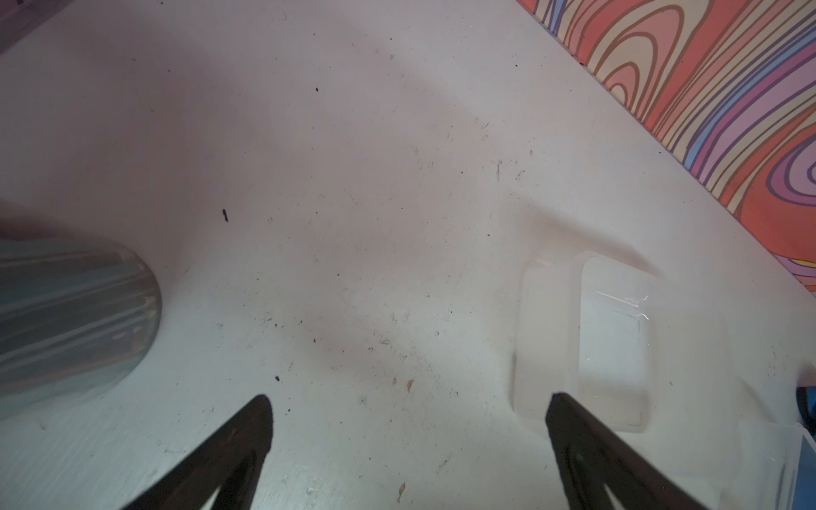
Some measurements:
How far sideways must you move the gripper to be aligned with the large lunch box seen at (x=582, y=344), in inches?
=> right by 6.6 in
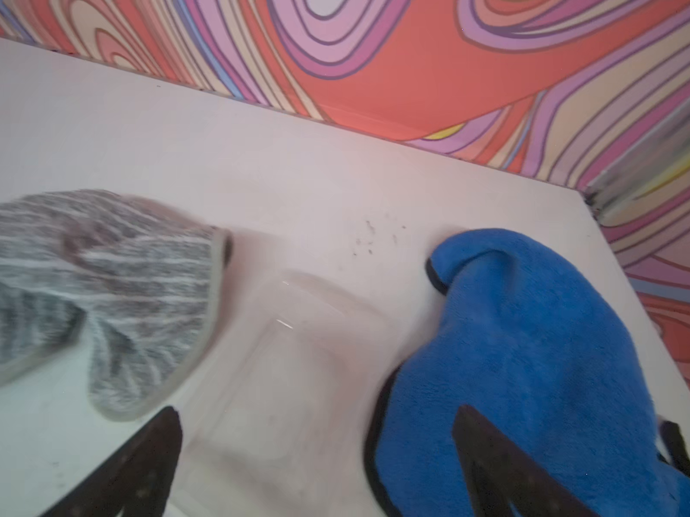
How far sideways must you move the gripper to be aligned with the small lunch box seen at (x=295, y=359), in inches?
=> left by 0.6 in
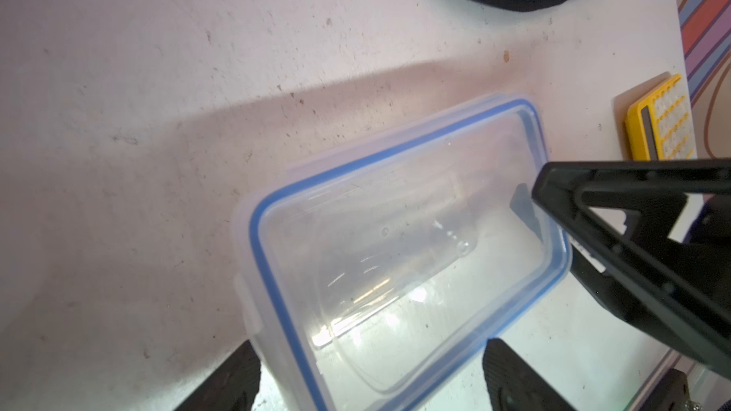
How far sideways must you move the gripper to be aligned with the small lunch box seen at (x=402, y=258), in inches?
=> right by 0.7 in
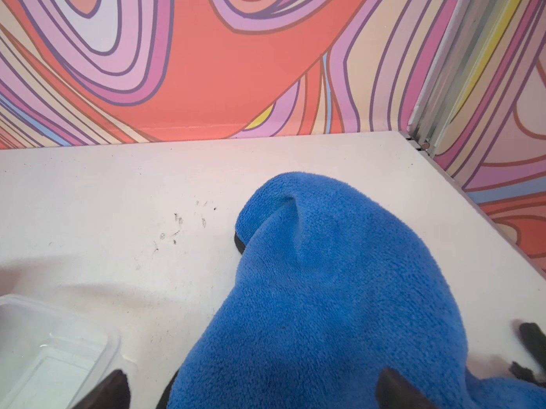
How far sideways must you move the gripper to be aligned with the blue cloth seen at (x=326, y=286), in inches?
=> right by 1.8 in
